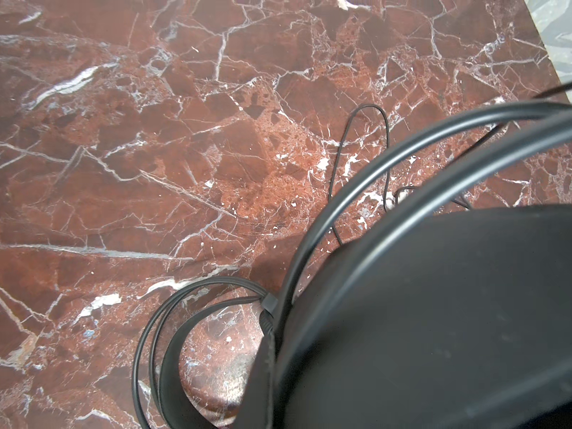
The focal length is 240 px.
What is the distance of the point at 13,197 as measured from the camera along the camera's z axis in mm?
293

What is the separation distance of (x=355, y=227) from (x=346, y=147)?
12.1cm

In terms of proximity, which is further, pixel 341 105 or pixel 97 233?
pixel 341 105

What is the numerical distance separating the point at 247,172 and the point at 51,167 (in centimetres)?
25.2

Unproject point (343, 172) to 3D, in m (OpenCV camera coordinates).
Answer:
(0.091, -0.062, 0.381)

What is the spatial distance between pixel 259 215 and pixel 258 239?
32 millimetres

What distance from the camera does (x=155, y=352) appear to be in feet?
0.962

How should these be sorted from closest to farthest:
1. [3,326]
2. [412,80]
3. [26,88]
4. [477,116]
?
[477,116] < [3,326] < [26,88] < [412,80]

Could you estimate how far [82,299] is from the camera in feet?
0.946

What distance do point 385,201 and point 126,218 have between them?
0.374 m

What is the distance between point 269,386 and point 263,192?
0.968 feet

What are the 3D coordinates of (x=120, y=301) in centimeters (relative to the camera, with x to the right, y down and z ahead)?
(-20.5, 10.1, 29.5)

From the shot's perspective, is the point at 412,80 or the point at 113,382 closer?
the point at 113,382

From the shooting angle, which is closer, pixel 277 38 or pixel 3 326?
pixel 3 326

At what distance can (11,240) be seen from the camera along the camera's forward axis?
11.24 inches

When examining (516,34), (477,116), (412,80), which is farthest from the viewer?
(516,34)

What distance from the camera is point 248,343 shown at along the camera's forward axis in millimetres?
314

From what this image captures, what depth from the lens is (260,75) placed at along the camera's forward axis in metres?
0.384

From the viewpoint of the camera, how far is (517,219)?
0.072 metres

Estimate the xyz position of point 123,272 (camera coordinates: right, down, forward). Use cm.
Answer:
(-20.5, 6.8, 30.1)

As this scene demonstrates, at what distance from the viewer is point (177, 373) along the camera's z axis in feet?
0.909

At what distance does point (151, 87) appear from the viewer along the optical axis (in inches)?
13.72
